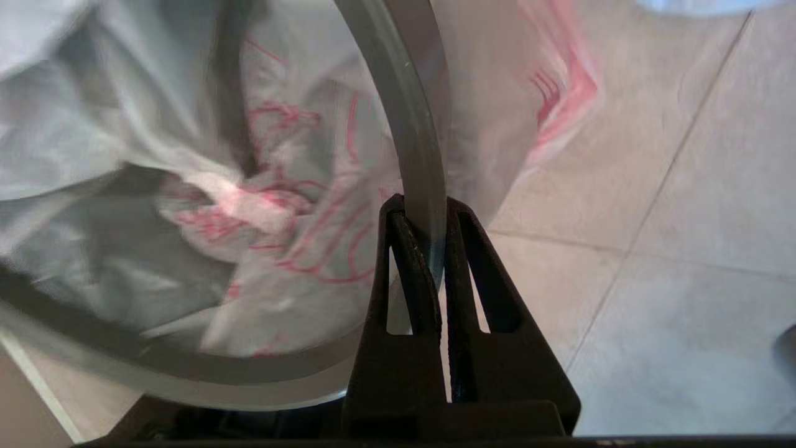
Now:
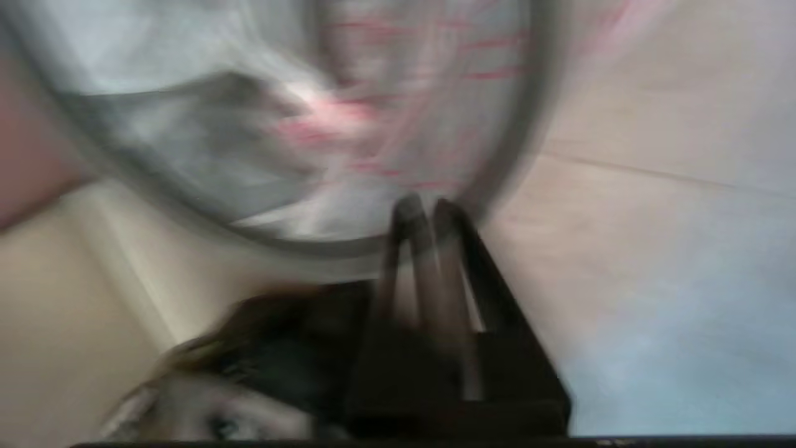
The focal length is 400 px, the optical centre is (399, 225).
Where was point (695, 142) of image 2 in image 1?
[597, 214]
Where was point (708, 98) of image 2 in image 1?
[604, 177]
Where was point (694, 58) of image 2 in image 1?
[591, 143]
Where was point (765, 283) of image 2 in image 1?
[663, 333]
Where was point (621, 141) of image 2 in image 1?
[535, 212]
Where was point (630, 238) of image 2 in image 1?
[549, 298]
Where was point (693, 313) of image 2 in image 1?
[607, 363]
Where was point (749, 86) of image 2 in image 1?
[635, 168]
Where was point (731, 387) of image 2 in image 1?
[644, 427]
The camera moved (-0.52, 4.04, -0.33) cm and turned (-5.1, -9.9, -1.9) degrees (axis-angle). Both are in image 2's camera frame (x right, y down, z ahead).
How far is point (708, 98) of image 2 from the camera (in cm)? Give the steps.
Same point in image 1: (604, 177)
Lens distortion: small
Corrected for the turn = (604, 177) rotated by (5.1, 9.9, 1.9) degrees = (707, 142)
Shift in y = 142 - 98 = 44 px
Pixels from centre = 142 - 225 = -83 px
Depth = (focal length * move down - pixels from centre * move ahead) / shift = (400 * 4.04 - (-83) * (-0.33)) / 44 = (1616 - 27.39) / 44 = 1588.61 / 44 = 36.1 cm
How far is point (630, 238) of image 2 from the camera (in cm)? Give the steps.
Same point in image 1: (549, 298)
Lens distortion: small
Corrected for the turn = (549, 298) rotated by (5.1, 9.9, 1.9) degrees = (629, 273)
Shift in y = 273 - 238 = 35 px
Pixels from centre = 273 - 225 = 48 px
Depth = (focal length * move down - pixels from centre * move ahead) / shift = (400 * 4.04 - 48 * (-0.33)) / 35 = (1616 - (-15.84)) / 35 = 1631.84 / 35 = 46.6 cm
